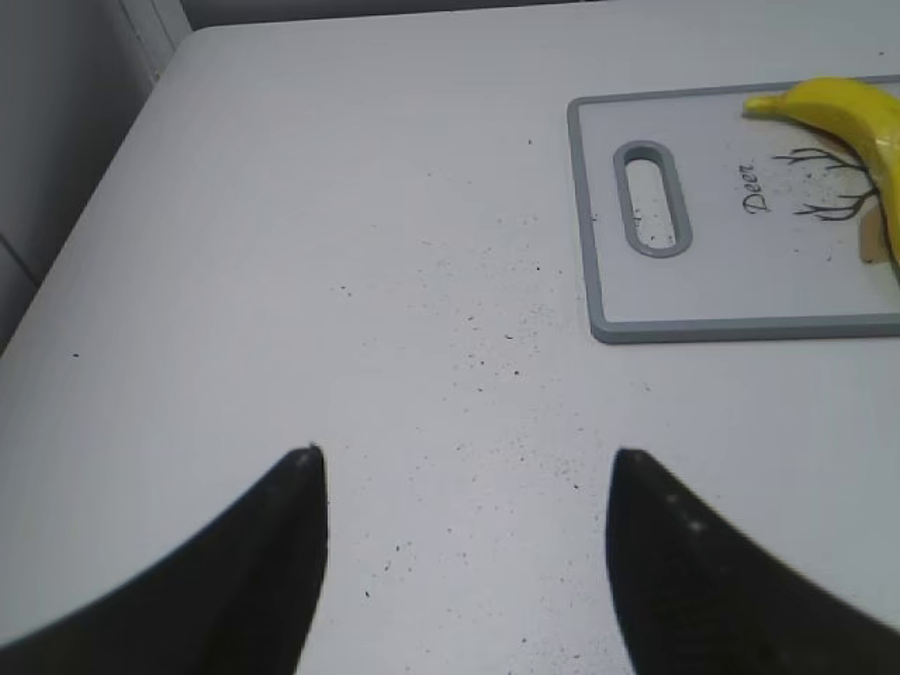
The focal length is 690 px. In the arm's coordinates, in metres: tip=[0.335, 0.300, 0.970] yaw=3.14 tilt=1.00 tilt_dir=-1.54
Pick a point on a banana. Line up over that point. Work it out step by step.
Banana: at (848, 108)
Going straight down, the gripper lands: below the image
Gap right in the image ≈ 0.240 m
Gap up in the image ≈ 0.332 m
Image right, in the arm's axes = (cos(yaw), sin(yaw)) = (cos(3.14), sin(3.14)) = (-1.000, 0.002)
Image up, in the arm's axes = (-sin(yaw), cos(yaw)) = (-0.002, -1.000)
Move = gap right × image right + gap up × image up = 0.240 × (-1.000, 0.002) + 0.332 × (-0.002, -1.000) = (-0.241, -0.332) m
New position = tip + move = (0.335, 0.300) + (-0.241, -0.332) = (0.094, -0.032) m
Length of the move = √((-0.241)² + (-0.332)²) = 0.410 m
Lined up to begin with (within 0.02 m)? 0.410 ≥ 0.02, so no
